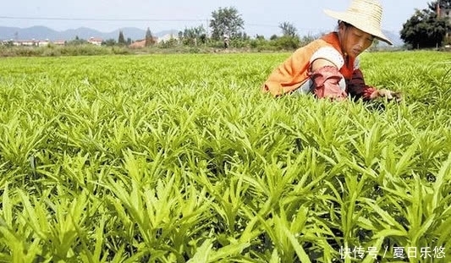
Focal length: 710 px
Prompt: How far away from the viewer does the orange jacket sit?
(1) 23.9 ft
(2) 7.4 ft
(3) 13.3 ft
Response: (3)

